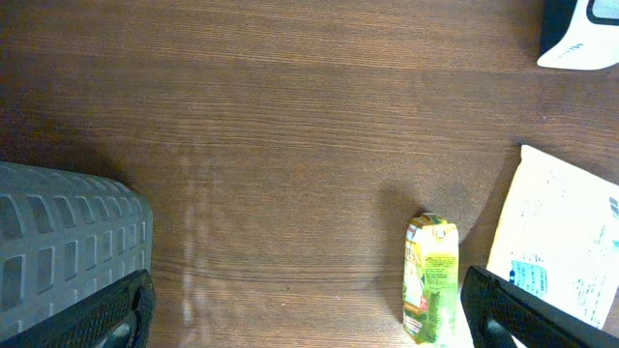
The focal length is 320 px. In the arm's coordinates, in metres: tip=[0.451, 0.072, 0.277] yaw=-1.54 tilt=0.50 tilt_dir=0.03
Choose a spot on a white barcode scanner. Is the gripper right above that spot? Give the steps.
White barcode scanner: pixel (581, 20)
Where the gripper would land: (309, 213)
Error right in the image ≈ 0.280 m
Error up in the image ≈ 0.207 m
Image right, in the arm's axes = (cos(yaw), sin(yaw)) = (cos(-1.54), sin(-1.54)) = (0.031, -1.000)
Image up, in the arm's axes = (-sin(yaw), cos(yaw)) = (1.000, 0.031)
Move = error right × image right + error up × image up = 0.280 × (0.031, -1.000) + 0.207 × (1.000, 0.031) = (0.216, -0.274) m
New position = tip + move = (0.451, 0.072) + (0.216, -0.274) = (0.667, -0.202) m
Length of the move = √(0.216² + (-0.274)²) = 0.349 m
Lined up (within 0.02 m)? 0.349 ≥ 0.02, so no
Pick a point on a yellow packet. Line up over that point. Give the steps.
Yellow packet: pixel (430, 256)
Where the gripper would land: (309, 213)
Error right in the image ≈ 0.127 m
Error up in the image ≈ -0.039 m
Image right, in the arm's axes = (cos(yaw), sin(yaw)) = (cos(-1.54), sin(-1.54)) = (0.031, -1.000)
Image up, in the arm's axes = (-sin(yaw), cos(yaw)) = (1.000, 0.031)
Move = error right × image right + error up × image up = 0.127 × (0.031, -1.000) + (-0.039) × (1.000, 0.031) = (-0.035, -0.128) m
New position = tip + move = (0.451, 0.072) + (-0.035, -0.128) = (0.416, -0.056) m
Length of the move = √((-0.035)² + (-0.128)²) = 0.133 m
Lined up before moving (within 0.02 m)? 0.133 ≥ 0.02, so no
